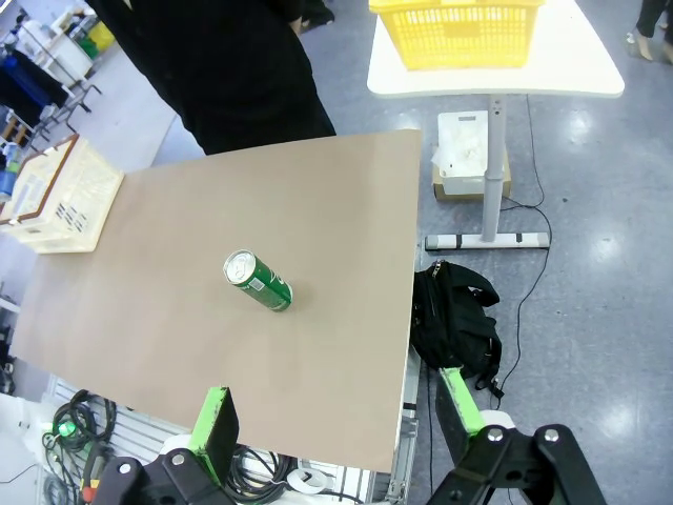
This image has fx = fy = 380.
Compare the depth of point column 652, row 182 and point column 633, row 383. Which is farther? Answer in a sentence.
Point column 652, row 182 is more distant.
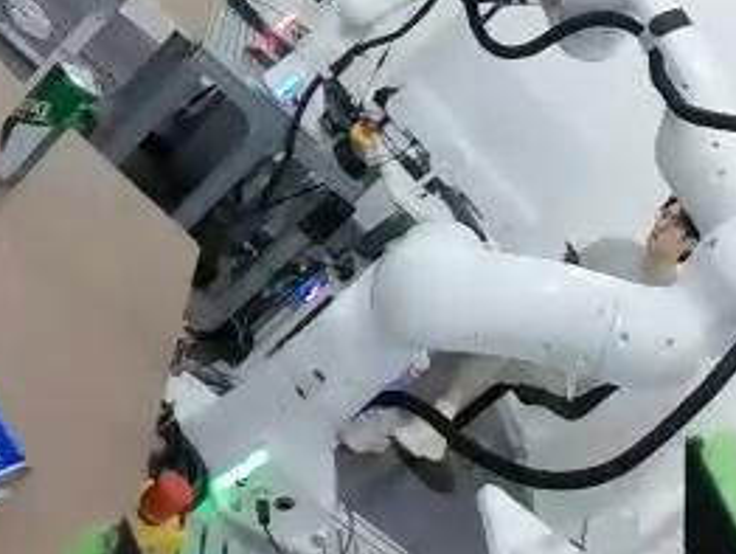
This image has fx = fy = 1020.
Compare the depth of point column 231, row 527 and the green can @ column 54, row 102. Which is farther? Answer in a sentence.
Point column 231, row 527 is more distant.
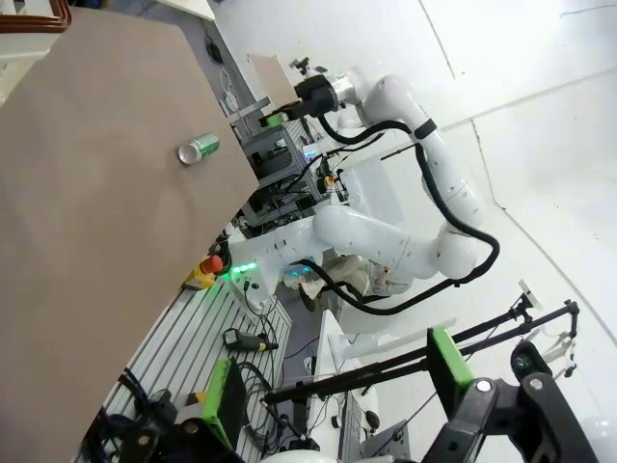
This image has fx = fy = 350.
Compare the depth of point column 475, row 107 and point column 592, row 321. Which is farther? Answer in a sentence.
Point column 475, row 107 is more distant.
